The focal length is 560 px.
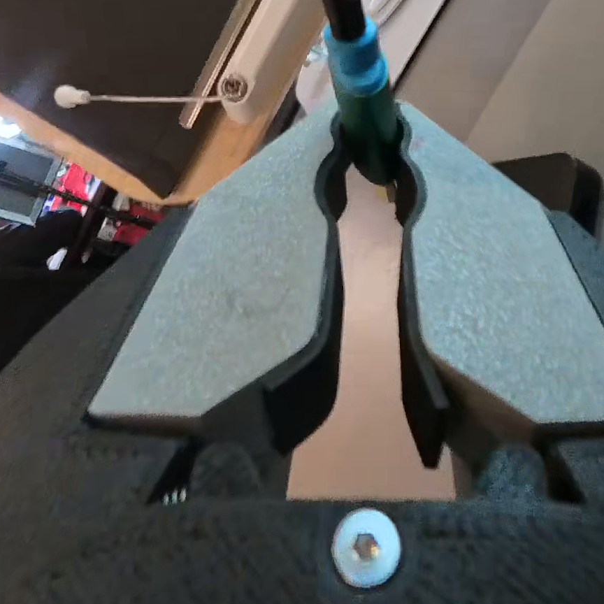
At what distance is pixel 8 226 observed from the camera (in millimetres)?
1951

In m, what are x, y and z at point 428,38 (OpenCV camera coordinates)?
(0.071, -0.146, 0.283)

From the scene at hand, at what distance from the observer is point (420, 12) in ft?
0.954

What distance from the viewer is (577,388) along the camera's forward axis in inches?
2.71

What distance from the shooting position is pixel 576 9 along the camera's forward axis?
0.620 feet

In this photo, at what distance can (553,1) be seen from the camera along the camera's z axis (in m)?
0.201

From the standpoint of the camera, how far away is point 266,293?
0.274ft

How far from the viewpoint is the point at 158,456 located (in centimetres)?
6.9

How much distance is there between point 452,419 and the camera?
0.075 metres

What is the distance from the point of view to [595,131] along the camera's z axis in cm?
17.1
